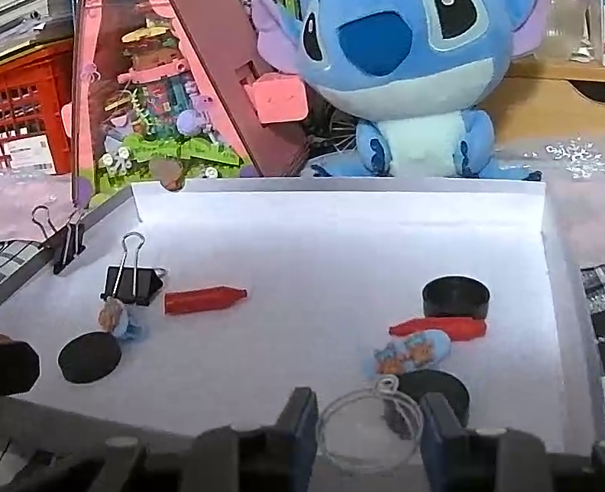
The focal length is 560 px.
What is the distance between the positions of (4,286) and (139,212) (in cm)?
13.8

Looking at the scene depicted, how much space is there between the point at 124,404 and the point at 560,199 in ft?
1.031

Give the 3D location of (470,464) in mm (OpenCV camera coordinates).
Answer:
(27, 36, 86)

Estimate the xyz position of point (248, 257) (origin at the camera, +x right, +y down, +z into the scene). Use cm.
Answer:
(-3.3, 0.7, 34.6)

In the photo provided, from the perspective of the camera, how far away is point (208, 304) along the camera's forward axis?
0.302 meters

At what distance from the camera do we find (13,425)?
0.218 meters

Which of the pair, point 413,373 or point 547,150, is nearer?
point 413,373

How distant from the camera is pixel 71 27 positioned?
51.1 centimetres

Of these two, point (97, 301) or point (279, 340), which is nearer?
point (279, 340)

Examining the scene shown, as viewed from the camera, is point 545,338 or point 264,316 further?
point 264,316

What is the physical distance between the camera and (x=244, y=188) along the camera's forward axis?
391mm

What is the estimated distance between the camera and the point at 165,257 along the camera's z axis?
36.0 centimetres

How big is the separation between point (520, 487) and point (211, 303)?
0.802 ft

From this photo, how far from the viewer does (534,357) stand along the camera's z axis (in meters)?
0.239

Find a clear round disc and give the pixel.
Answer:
(367, 438)

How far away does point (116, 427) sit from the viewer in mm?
187

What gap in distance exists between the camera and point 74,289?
33.6 centimetres
